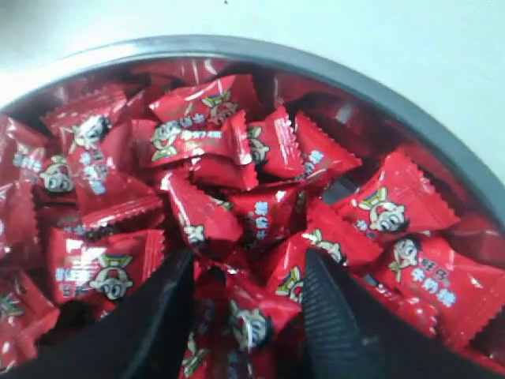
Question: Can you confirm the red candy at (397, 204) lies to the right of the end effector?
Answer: yep

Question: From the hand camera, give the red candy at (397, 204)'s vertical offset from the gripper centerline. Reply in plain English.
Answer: Should be 17 mm up.

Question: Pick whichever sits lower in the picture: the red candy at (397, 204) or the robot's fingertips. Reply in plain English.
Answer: The robot's fingertips are lower in the picture.

